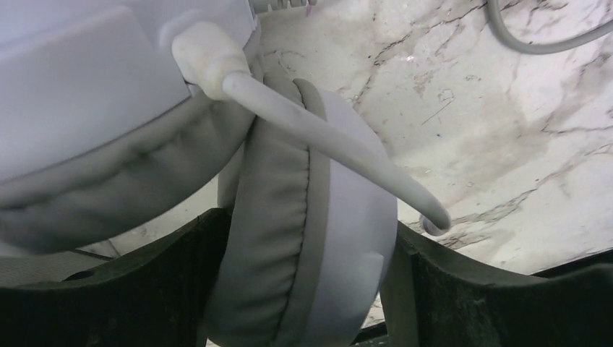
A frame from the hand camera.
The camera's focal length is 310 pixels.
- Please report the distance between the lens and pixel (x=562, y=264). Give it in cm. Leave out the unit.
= 22.4
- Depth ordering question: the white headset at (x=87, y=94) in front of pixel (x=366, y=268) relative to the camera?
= Yes
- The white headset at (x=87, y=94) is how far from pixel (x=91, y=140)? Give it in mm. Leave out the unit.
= 11
